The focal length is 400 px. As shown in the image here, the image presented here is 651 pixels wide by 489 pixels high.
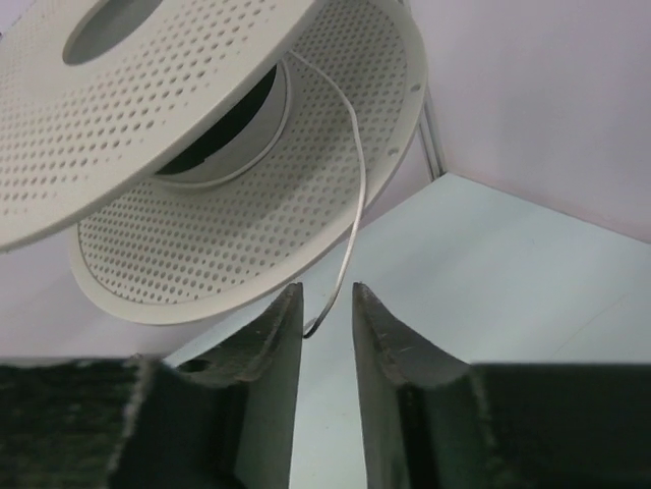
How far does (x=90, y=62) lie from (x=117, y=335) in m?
0.708

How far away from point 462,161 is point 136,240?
2.419 feet

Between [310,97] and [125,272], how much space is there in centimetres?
11.1

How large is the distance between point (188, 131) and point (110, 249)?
0.376ft

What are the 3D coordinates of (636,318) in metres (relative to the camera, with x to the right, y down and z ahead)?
(0.360, 0.083, 0.462)

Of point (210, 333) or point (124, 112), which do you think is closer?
point (124, 112)

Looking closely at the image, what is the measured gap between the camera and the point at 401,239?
2.424ft

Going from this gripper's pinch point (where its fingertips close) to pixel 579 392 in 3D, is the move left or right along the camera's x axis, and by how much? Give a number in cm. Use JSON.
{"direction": "right", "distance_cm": 2.2}

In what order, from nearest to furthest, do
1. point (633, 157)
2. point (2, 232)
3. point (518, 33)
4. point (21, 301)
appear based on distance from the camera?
point (2, 232) → point (633, 157) → point (518, 33) → point (21, 301)

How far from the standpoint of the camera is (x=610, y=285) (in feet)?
1.660

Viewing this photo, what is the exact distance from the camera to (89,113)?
0.378 ft

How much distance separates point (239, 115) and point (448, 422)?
0.472 ft

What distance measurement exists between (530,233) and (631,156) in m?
0.175

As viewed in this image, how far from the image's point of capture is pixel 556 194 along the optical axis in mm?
628

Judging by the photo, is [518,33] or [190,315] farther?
[518,33]

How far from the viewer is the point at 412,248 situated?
2.325ft

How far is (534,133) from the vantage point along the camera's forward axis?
1.978 feet

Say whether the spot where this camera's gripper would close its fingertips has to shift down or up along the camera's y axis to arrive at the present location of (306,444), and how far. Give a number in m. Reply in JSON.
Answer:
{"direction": "down", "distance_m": 0.227}

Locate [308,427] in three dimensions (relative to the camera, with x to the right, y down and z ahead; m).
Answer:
(-0.028, 0.231, 0.508)

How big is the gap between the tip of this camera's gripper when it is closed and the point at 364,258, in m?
0.589

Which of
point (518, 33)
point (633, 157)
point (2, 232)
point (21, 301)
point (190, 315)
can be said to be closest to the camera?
point (2, 232)

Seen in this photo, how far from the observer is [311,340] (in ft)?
2.043

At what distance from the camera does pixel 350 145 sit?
15.8 cm

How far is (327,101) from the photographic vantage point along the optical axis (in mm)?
170

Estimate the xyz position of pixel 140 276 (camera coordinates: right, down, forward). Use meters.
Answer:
(-0.080, 0.012, 0.166)

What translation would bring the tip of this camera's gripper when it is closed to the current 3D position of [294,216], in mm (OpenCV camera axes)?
(-12, -29, 3)

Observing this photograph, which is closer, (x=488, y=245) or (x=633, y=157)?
(x=633, y=157)
